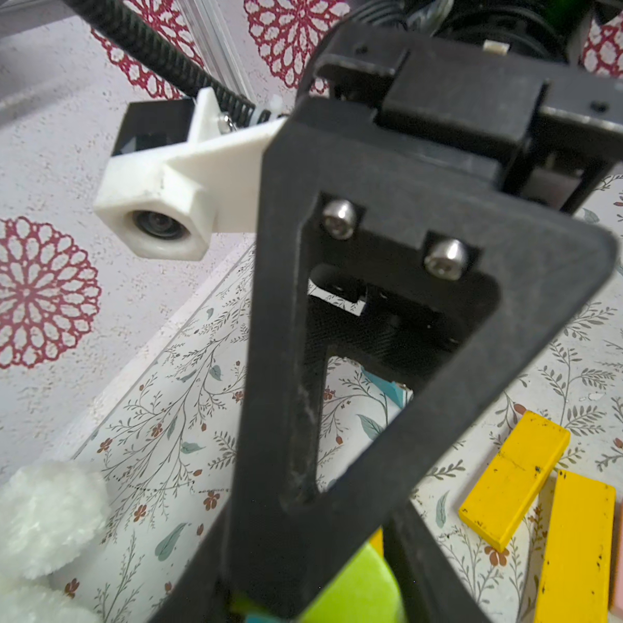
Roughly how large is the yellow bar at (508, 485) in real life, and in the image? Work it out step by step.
Real span ≈ 9.3 cm
Edges: (479, 534), (548, 420)
Span in the image = √((548 - 479)² + (534 - 420)²) = 133 px
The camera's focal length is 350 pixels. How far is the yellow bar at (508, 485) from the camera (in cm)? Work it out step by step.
Distance = focal length · real span / span in the image = 350 · 9.3 / 133 = 24.5 cm
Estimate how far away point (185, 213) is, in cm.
10.4
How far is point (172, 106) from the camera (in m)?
0.103
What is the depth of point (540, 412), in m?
0.273
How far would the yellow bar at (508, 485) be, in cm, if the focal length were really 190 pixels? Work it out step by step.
Distance = focal length · real span / span in the image = 190 · 9.3 / 133 = 13.3 cm
